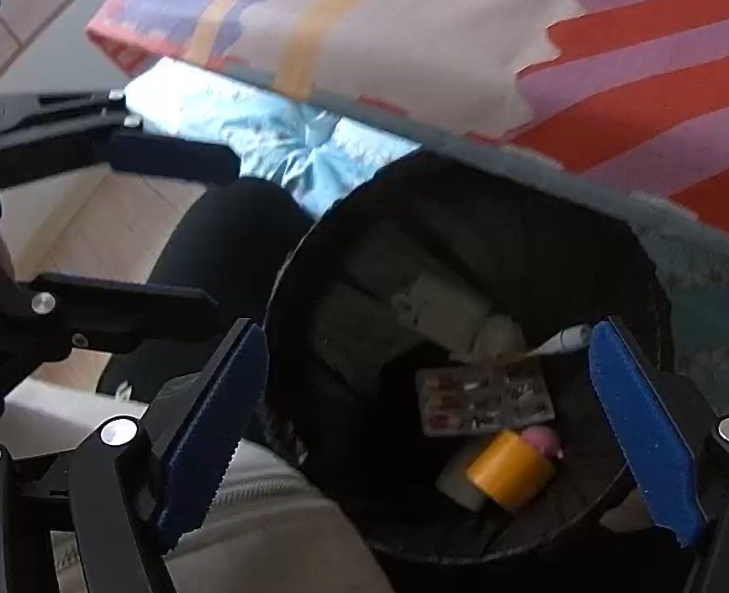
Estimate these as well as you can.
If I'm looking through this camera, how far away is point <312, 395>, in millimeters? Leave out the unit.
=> 337
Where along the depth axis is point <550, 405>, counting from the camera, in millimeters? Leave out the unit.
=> 338
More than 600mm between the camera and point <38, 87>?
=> yes
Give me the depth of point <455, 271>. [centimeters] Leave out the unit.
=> 35.8
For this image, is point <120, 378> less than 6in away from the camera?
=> no
